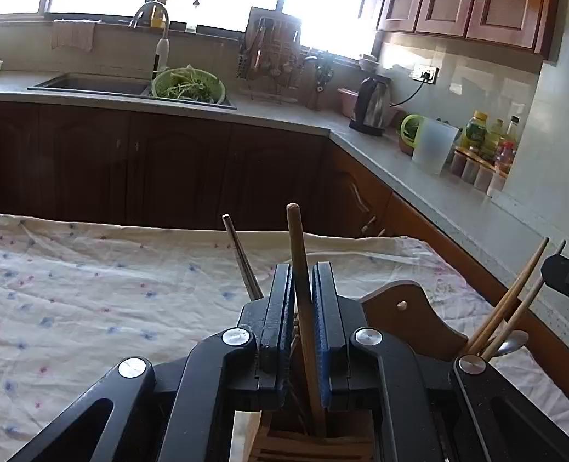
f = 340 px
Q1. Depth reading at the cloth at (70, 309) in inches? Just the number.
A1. 12.2

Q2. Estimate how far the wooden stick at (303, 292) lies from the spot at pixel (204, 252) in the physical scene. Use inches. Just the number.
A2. 13.6

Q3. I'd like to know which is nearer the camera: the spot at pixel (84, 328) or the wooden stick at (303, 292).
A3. wooden stick at (303, 292)

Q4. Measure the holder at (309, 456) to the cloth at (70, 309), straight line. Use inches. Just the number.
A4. 11.2

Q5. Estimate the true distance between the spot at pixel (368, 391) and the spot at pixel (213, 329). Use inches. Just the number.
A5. 11.9

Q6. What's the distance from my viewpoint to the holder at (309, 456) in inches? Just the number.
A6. 6.7

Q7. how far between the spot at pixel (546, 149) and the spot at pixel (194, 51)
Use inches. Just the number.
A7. 55.9

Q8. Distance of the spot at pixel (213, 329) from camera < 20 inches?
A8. yes

